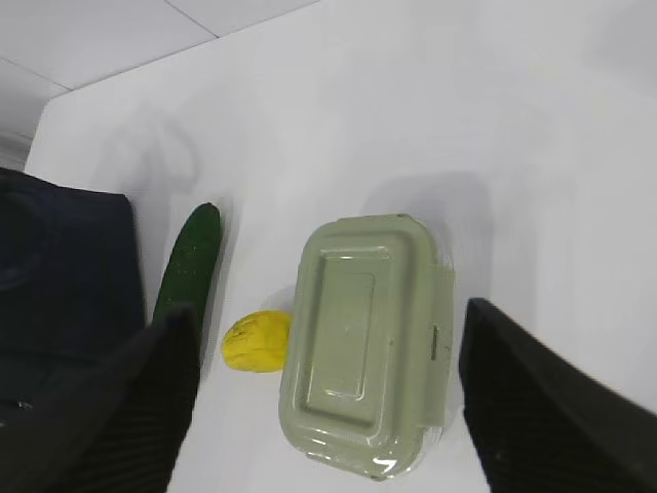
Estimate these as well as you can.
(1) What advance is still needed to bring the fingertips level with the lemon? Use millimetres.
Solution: 202
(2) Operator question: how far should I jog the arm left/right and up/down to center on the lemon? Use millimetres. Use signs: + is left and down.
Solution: (49, 159)
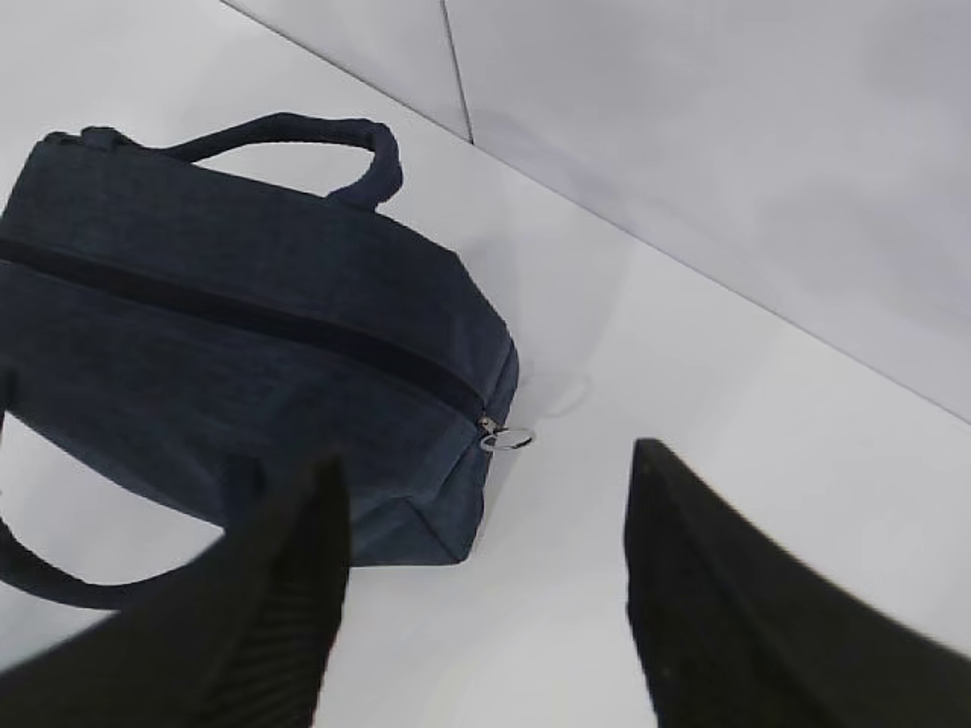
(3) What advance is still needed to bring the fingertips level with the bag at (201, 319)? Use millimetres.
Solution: 169
